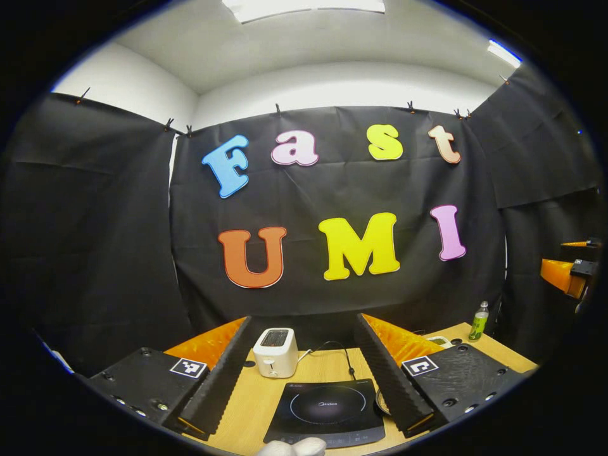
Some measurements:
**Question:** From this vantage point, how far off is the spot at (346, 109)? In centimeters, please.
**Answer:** 91.1 centimeters.

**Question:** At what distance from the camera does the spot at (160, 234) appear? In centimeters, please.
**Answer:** 78.4 centimeters.

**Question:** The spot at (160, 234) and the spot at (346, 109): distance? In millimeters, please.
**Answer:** 1196 millimeters.

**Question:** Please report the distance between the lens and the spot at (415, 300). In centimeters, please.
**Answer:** 77.1 centimeters.

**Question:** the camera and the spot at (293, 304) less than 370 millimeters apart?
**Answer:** No.

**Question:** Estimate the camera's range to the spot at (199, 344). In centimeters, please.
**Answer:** 9.3 centimeters.

